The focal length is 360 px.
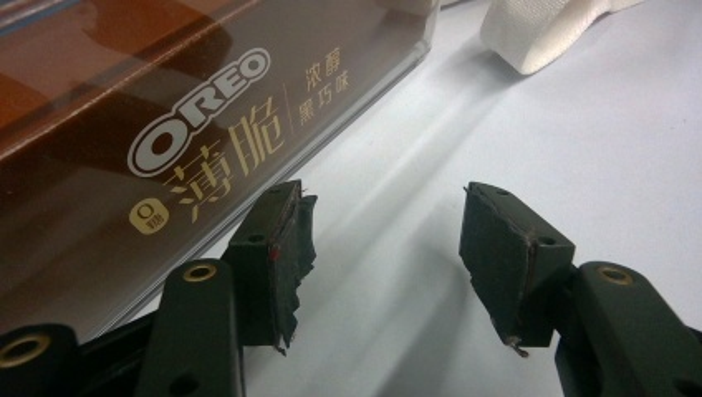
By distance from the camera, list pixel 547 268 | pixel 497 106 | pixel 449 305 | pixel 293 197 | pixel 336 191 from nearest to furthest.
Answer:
pixel 547 268, pixel 293 197, pixel 449 305, pixel 336 191, pixel 497 106

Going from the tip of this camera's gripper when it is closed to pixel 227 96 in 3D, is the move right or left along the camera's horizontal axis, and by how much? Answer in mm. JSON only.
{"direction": "left", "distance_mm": 34}

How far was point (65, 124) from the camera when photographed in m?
0.06

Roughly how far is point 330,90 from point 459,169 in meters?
0.06

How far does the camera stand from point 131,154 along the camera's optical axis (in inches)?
2.91

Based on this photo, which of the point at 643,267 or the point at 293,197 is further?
the point at 643,267

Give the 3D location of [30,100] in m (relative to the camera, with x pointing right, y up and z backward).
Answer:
(-0.056, 0.017, -0.062)

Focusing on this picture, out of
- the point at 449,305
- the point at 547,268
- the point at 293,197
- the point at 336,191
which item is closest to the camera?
the point at 547,268

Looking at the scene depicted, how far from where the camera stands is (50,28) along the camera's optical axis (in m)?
0.07

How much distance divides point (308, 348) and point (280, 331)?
0.04 meters

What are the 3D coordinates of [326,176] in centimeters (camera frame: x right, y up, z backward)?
(-0.9, 0.8, -13.2)

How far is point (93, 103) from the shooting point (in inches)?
2.51

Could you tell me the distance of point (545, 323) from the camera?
70 mm

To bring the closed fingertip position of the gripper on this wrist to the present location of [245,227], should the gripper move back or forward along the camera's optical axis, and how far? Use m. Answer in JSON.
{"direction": "back", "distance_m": 0.034}

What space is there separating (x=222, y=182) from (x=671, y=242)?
0.14 metres

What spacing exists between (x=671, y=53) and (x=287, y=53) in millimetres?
185

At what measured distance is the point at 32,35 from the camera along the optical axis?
7.2 centimetres

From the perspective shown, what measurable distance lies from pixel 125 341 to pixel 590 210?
0.14m

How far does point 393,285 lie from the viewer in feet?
0.36

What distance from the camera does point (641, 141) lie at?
14.1 cm

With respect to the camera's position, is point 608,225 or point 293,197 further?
point 608,225

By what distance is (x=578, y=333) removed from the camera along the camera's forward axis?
61 millimetres

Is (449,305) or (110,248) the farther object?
(449,305)

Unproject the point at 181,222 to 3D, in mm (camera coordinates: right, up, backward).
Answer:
(-46, -6, -96)

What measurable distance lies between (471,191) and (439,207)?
0.04 metres

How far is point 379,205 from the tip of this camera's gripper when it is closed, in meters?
0.02

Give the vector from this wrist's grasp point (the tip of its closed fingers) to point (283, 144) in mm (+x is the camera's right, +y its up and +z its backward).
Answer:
(-26, 13, -7)
